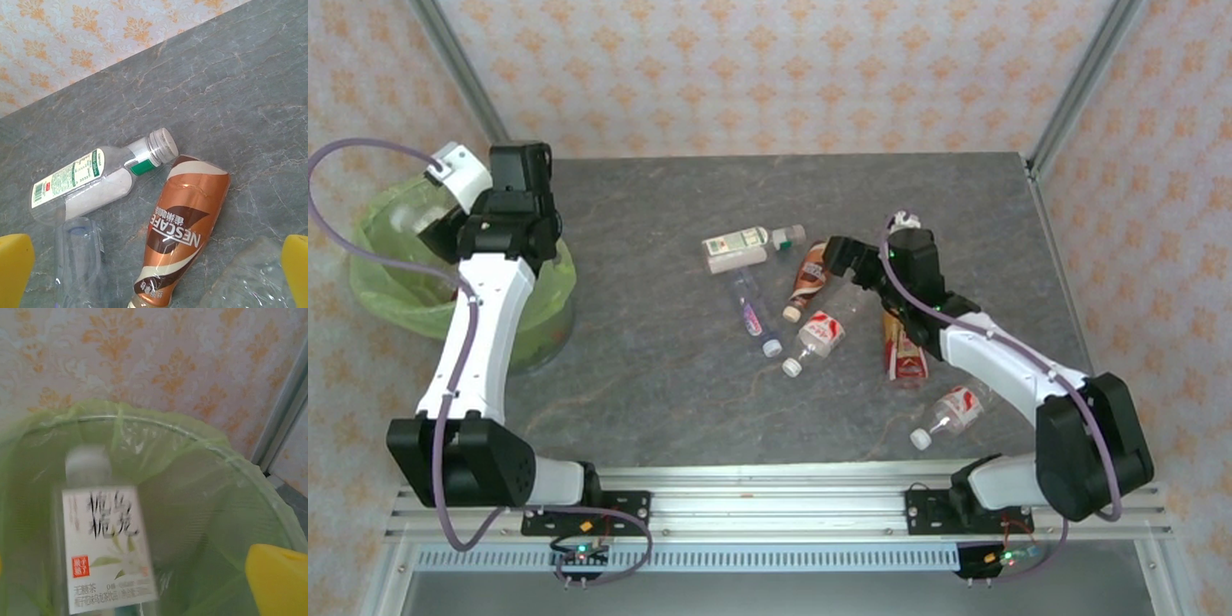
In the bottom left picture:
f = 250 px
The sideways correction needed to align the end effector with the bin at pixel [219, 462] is 7.4 centimetres right.
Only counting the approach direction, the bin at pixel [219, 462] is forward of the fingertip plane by 10.8 centimetres.
